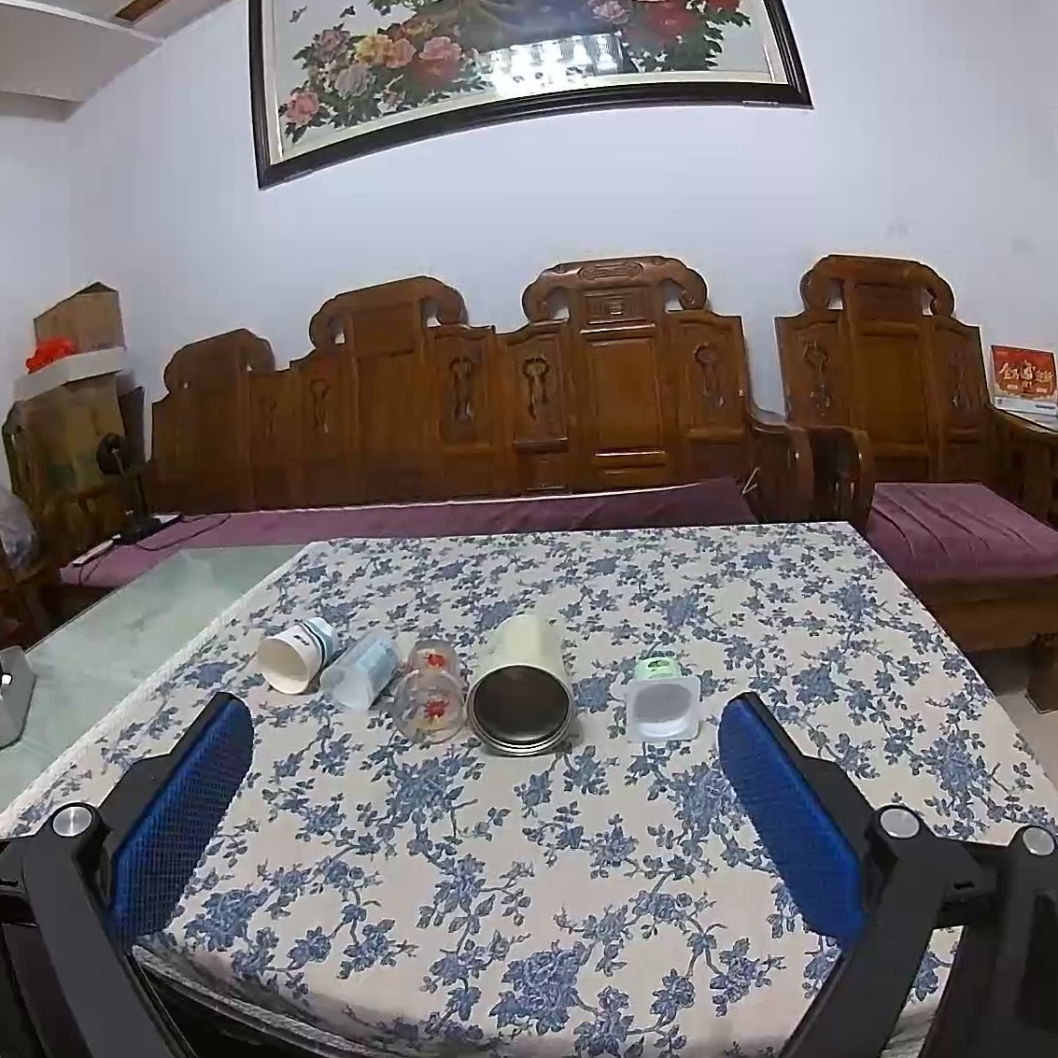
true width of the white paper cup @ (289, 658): 2.4 inches
